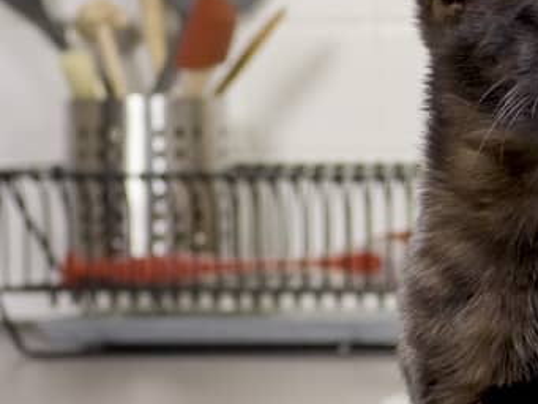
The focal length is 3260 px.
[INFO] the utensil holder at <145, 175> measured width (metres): 0.120
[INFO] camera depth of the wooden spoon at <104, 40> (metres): 2.480
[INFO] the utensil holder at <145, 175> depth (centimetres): 235.9
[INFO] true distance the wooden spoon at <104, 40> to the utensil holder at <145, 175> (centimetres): 16.9
